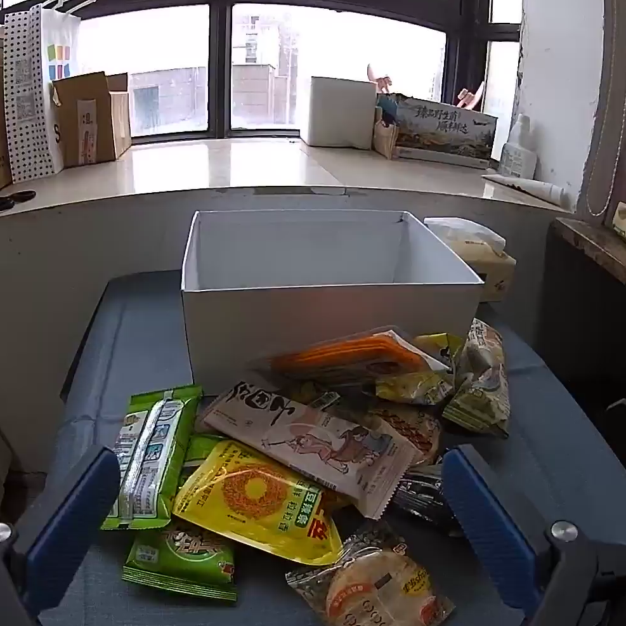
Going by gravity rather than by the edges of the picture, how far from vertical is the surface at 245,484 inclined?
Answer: about 84°
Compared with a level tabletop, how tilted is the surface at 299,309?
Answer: about 89°
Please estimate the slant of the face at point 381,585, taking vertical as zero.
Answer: about 73°
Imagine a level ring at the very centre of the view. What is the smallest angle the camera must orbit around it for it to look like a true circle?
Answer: about 57°
